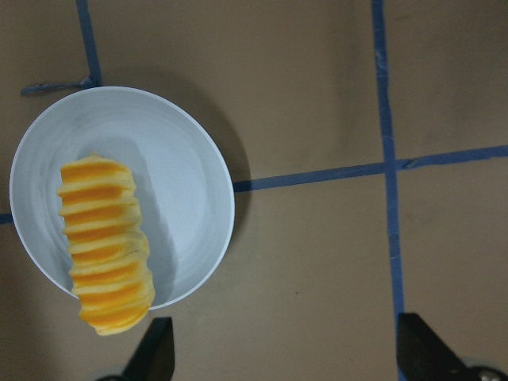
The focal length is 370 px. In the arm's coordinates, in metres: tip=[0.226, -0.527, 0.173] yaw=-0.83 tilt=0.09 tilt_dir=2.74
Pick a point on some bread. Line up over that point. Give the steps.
Bread: at (108, 249)
Where the gripper would land: (285, 227)
Offset right in the image ≈ -0.144 m
Offset up in the image ≈ -0.006 m
Image right, in the arm's axes = (cos(yaw), sin(yaw)) = (cos(-0.83), sin(-0.83)) = (0.675, -0.738)
Image up, in the arm's axes = (-sin(yaw), cos(yaw)) = (0.738, 0.675)
Move = offset right × image right + offset up × image up = -0.144 × (0.675, -0.738) + (-0.006) × (0.738, 0.675) = (-0.102, 0.102) m
New position = tip + move = (0.226, -0.527) + (-0.102, 0.102) = (0.124, -0.425) m
Distance to move = √((-0.102)² + 0.102²) = 0.144 m
Lined up before the move (within 0.02 m)? 0.144 ≥ 0.02, so no
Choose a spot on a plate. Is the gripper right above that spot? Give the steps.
Plate: at (131, 126)
Where the gripper would land: (285, 227)
Offset right in the image ≈ -0.137 m
Offset up in the image ≈ 0.094 m
Image right, in the arm's axes = (cos(yaw), sin(yaw)) = (cos(-0.83), sin(-0.83)) = (0.675, -0.738)
Image up, in the arm's axes = (-sin(yaw), cos(yaw)) = (0.738, 0.675)
Move = offset right × image right + offset up × image up = -0.137 × (0.675, -0.738) + 0.094 × (0.738, 0.675) = (-0.023, 0.165) m
New position = tip + move = (0.226, -0.527) + (-0.023, 0.165) = (0.203, -0.362) m
Distance to move = √((-0.023)² + 0.165²) = 0.167 m
Lined up (within 0.02 m)? 0.167 ≥ 0.02, so no
